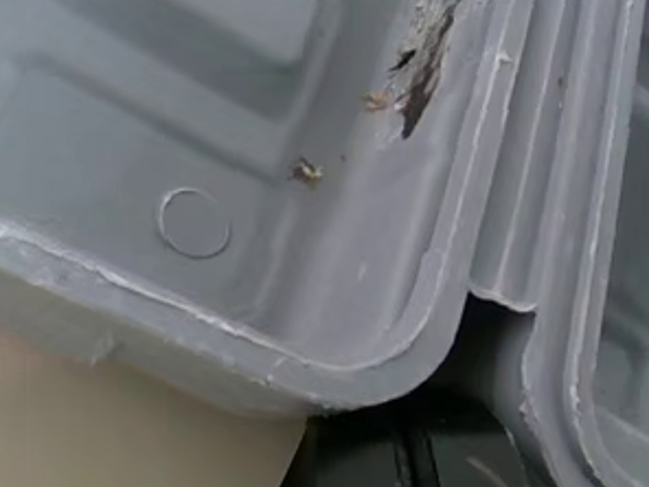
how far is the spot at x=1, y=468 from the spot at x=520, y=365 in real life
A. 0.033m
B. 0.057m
B. 0.057m
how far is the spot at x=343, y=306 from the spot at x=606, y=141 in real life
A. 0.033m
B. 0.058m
A. 0.033m
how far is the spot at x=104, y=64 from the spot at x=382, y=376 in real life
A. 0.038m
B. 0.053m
B. 0.053m
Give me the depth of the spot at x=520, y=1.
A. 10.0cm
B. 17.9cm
A. 10.0cm
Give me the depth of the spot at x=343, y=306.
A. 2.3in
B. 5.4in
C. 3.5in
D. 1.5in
C. 3.5in
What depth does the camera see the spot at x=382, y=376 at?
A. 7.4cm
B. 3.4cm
A. 7.4cm
